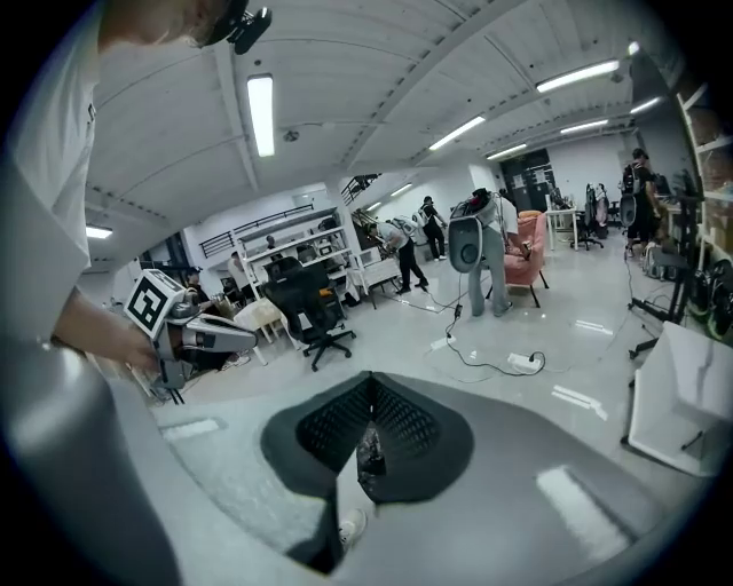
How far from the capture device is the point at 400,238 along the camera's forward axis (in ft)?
8.54

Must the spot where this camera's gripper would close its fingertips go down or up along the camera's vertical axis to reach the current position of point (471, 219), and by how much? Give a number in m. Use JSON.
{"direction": "up", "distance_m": 0.608}

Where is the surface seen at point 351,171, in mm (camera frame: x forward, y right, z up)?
(3542, -448, 2755)

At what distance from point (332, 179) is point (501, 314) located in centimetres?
393.3

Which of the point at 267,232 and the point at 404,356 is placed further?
the point at 267,232

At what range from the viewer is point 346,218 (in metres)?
3.48

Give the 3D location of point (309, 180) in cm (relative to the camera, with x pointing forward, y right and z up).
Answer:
(322.7, -129.1, 234.3)

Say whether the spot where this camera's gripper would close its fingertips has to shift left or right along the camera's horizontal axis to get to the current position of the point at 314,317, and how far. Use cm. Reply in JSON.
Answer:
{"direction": "left", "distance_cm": 51.9}

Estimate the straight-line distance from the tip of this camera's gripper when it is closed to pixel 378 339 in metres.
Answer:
1.88

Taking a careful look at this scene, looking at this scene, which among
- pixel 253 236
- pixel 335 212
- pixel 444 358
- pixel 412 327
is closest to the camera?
pixel 444 358

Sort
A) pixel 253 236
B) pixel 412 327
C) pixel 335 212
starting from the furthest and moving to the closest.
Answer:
pixel 335 212
pixel 253 236
pixel 412 327

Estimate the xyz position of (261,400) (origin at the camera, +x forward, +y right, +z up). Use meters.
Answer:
(1.389, -1.081, -1.097)

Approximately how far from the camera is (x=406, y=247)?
273.8 cm

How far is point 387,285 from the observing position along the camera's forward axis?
3.78m

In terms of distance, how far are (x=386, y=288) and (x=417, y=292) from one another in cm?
82.5

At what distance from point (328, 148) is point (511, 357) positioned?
12.889ft

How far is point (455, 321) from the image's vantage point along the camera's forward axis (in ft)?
5.69

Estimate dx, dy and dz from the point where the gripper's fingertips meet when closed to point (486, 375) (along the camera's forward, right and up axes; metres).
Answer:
(0.882, 0.800, -0.537)

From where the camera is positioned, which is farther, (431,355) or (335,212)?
(335,212)

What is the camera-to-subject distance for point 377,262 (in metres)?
2.77

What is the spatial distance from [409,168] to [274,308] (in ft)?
15.46

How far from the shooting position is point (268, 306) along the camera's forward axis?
78.54 inches

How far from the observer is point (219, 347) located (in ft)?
0.62

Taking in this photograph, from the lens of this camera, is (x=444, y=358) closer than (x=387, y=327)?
Yes

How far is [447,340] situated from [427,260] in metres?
3.85

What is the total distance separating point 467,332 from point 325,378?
4.657 feet

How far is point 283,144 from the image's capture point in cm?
204.9
